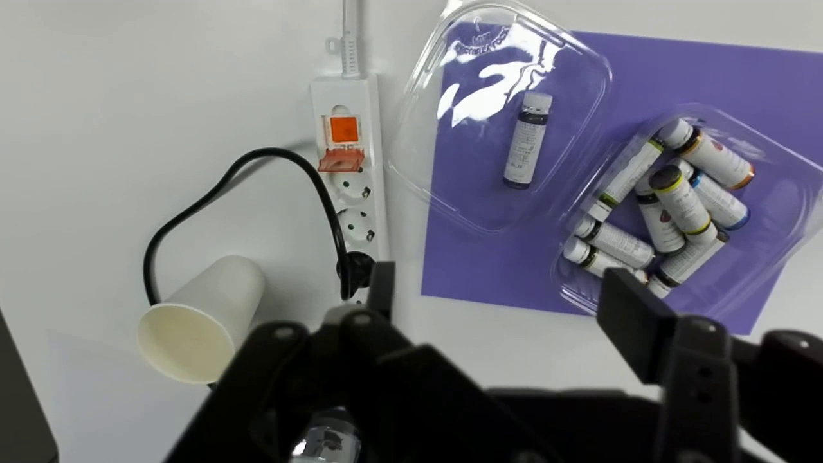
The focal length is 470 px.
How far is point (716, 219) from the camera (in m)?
0.402
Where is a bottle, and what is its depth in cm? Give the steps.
Pixel: (698, 148)
Edge pixels: (664, 126), (748, 182)
Size in pixels = sqrt((748 - 664)^2 + (182 - 126)^2) = 101 px
Actual size: about 8.5 cm
Depth = focal length * actual size / size in pixels = 470 * 8.5 / 101 = 39.6 cm
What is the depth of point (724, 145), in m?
0.389
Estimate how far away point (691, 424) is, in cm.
7.7
